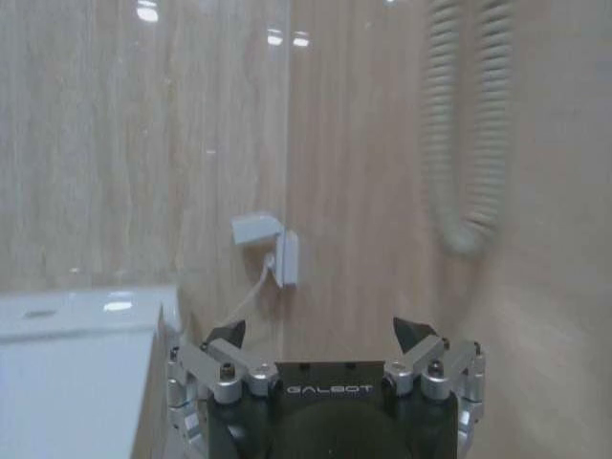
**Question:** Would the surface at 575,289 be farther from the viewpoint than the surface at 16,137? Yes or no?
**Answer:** No.

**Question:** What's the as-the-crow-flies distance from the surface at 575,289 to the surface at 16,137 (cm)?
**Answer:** 95.4 cm.

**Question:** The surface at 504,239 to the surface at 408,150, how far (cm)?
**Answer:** 13.9 cm.

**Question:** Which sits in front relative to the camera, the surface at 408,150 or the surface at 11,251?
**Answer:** The surface at 408,150.

